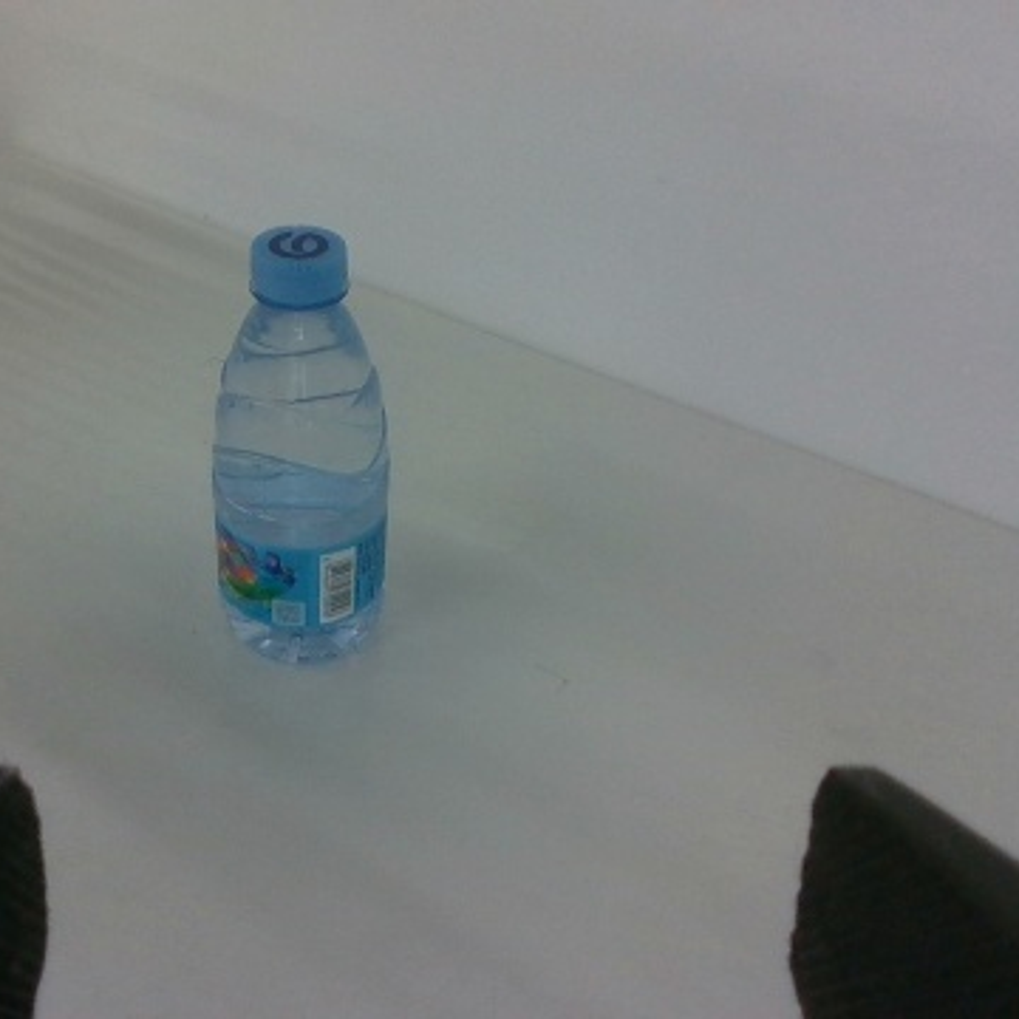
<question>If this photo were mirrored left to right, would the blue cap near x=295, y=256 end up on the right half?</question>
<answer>yes</answer>
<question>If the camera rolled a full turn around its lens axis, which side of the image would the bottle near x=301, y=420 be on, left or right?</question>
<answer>left</answer>
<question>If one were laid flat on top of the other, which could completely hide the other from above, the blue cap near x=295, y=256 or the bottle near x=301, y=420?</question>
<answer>the bottle</answer>
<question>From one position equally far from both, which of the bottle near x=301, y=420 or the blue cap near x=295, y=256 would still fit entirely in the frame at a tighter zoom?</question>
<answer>the blue cap</answer>
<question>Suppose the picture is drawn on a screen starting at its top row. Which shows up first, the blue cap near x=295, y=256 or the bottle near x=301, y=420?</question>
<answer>the blue cap</answer>
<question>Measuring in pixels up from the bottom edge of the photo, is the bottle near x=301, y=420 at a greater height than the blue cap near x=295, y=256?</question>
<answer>no</answer>
